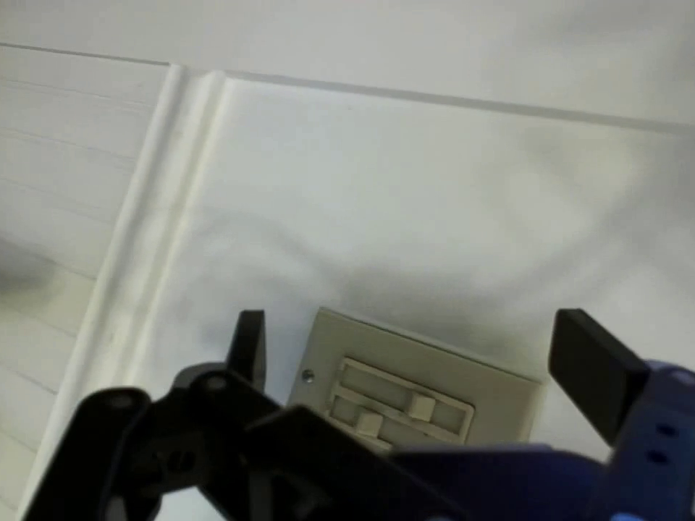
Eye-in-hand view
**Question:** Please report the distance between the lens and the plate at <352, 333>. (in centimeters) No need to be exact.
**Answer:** As far as I can tell, the plate at <352, 333> is 27 centimeters from the camera.

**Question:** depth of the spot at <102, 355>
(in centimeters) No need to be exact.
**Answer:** The spot at <102, 355> appears at a camera distance of 36 centimeters.

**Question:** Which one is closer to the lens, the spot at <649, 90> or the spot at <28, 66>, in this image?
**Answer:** Of the spot at <28, 66> and the spot at <649, 90>, the one nearer the lens is the spot at <649, 90>.

